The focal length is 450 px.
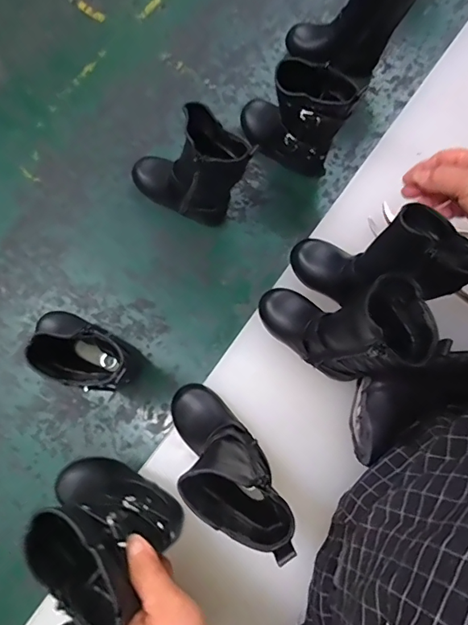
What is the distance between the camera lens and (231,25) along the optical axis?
0.70 m

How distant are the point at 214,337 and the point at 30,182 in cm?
33.5

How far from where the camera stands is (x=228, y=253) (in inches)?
24.37

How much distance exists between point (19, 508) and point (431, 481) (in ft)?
1.52

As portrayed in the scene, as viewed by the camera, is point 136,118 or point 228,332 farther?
point 136,118

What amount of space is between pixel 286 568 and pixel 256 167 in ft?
1.67

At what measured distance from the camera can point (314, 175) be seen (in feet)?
2.13

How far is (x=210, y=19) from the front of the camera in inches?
27.93

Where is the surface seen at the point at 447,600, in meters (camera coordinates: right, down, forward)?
(0.098, 0.132, 0.209)

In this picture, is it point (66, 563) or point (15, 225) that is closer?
point (66, 563)

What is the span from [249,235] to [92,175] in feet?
0.77

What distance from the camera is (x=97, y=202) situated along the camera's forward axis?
62.2cm

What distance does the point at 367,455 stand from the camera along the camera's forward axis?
0.46 meters

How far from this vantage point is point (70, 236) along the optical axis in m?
0.61

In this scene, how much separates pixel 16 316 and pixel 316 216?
42.2 centimetres

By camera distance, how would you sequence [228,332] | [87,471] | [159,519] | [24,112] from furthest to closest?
[24,112] → [228,332] → [87,471] → [159,519]

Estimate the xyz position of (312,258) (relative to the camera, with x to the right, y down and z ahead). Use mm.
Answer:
(92, -63, 530)

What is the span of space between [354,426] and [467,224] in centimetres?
24.4

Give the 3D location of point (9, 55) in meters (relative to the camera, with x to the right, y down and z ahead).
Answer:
(-0.335, -0.384, 0.676)

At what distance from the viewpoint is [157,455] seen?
0.50 meters

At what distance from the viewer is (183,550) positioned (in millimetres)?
464

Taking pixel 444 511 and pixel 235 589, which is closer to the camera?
pixel 444 511

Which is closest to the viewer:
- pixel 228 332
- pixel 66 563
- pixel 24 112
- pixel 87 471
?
pixel 66 563
